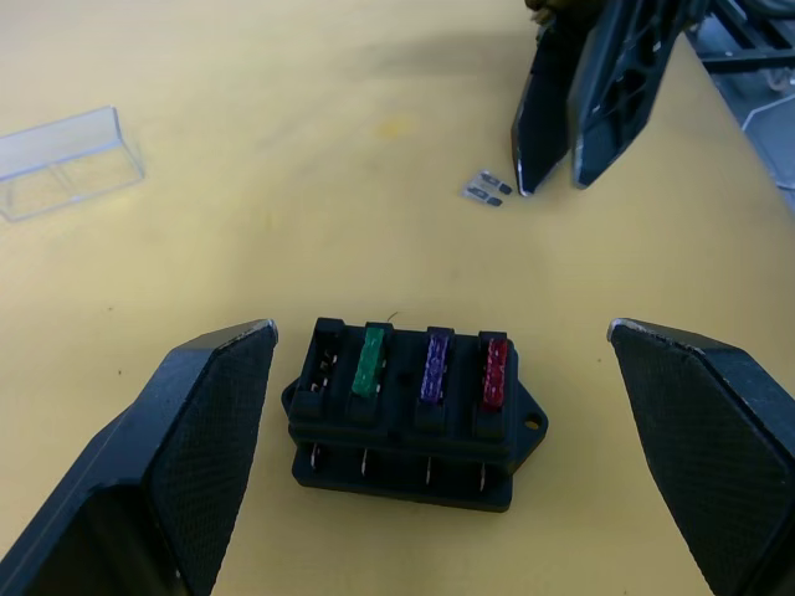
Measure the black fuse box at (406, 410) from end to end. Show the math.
True span: about 8.3 cm
Edges: (282, 395), (546, 428)
Span in the image = sqrt((546 - 282)^2 + (428 - 395)^2) = 266 px
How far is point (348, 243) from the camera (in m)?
0.204
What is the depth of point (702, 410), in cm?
7.2
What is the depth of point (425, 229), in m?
0.205
